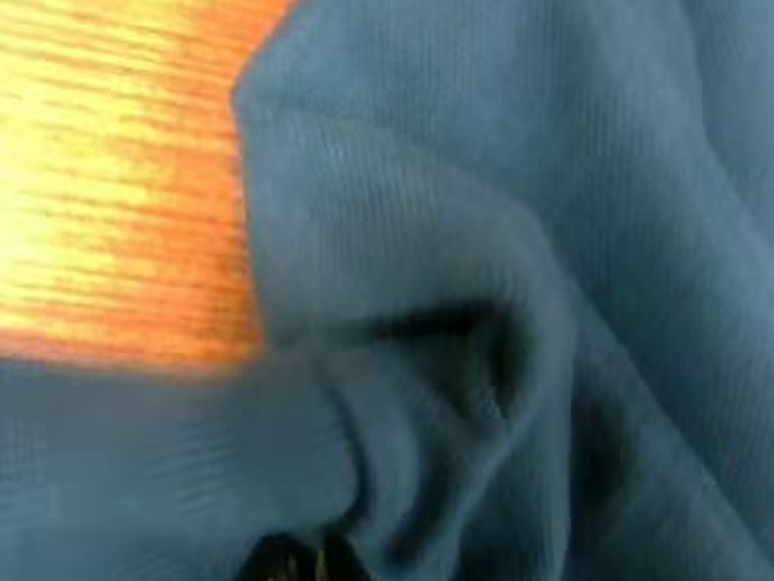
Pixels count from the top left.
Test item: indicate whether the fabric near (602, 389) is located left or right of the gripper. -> right
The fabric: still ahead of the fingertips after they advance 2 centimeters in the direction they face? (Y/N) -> Y
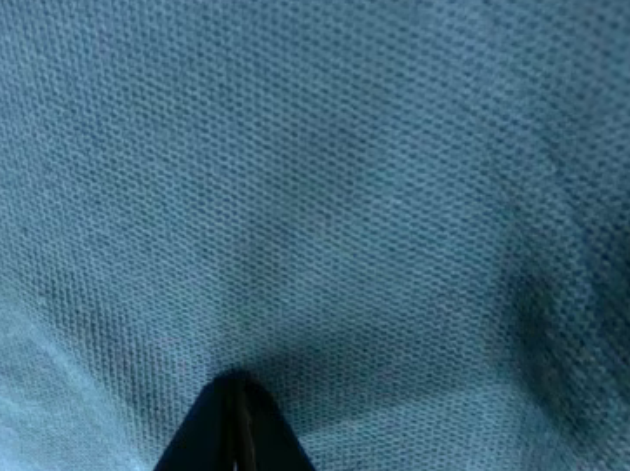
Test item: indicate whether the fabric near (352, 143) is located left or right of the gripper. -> right
